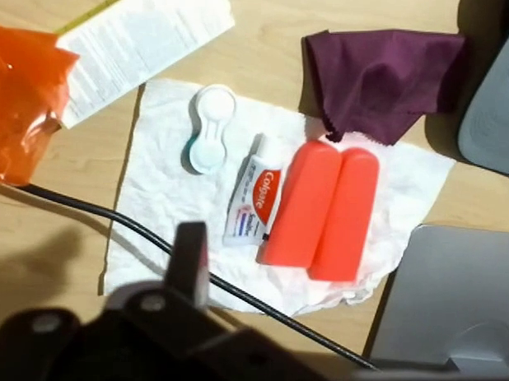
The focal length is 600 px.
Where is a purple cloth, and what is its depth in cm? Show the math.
Pixel: (384, 84)
Opposite edges: (384, 30), (384, 144)
Span in the image = 144 - 30 = 114 px
Real span ~ 9.2 cm
Distance from the camera = focal length * real span / span in the image = 600 * 9.2 / 114 = 48.4 cm
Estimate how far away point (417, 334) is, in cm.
58.5
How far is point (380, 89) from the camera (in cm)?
46.4
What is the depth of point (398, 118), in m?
0.492
